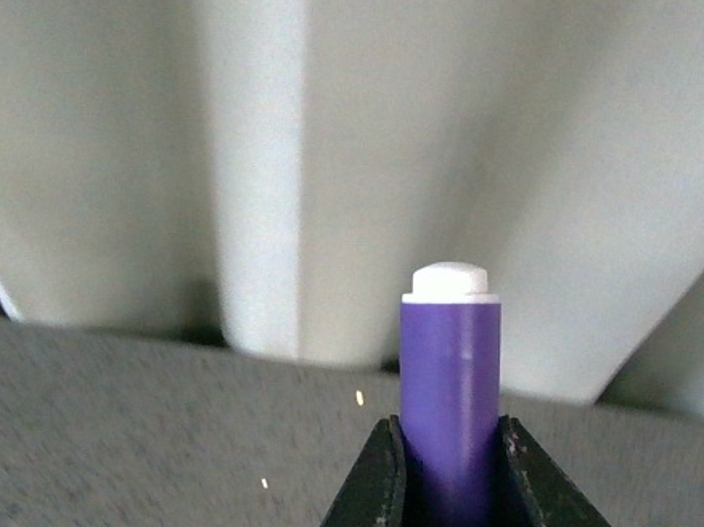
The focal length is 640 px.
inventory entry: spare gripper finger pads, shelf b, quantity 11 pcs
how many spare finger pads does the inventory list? the inventory lists 11 pcs of spare gripper finger pads.
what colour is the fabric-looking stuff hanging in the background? white or off-white
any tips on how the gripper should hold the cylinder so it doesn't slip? grip firmly around the sides, keep upright
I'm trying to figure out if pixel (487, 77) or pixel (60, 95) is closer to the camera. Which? pixel (487, 77)
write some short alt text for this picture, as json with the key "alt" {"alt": "a purple cylinder with a white top held between dark gripper fingers, in front of pale draped folds"}
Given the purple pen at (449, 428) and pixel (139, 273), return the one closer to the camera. purple pen at (449, 428)
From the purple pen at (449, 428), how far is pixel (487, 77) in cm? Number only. 17.7
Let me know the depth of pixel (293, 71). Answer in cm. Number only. 21.4
